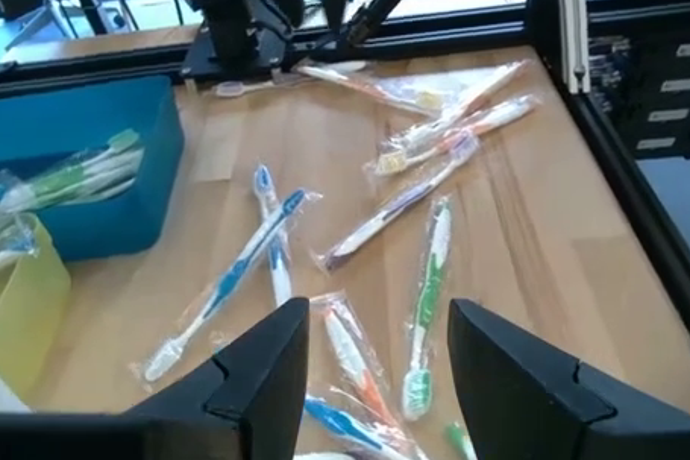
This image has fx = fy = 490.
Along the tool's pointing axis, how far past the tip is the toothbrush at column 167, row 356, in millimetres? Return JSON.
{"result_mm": 192}
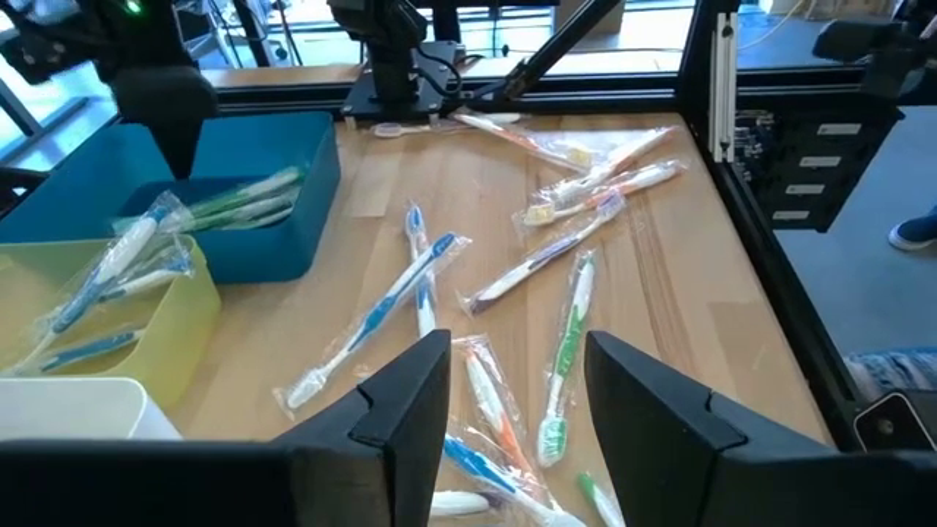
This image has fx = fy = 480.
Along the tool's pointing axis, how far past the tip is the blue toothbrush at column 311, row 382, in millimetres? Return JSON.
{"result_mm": 191}
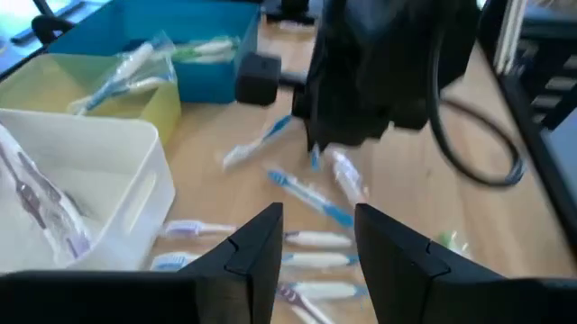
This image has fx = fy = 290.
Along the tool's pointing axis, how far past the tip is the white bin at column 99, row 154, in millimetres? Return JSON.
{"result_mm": 184}
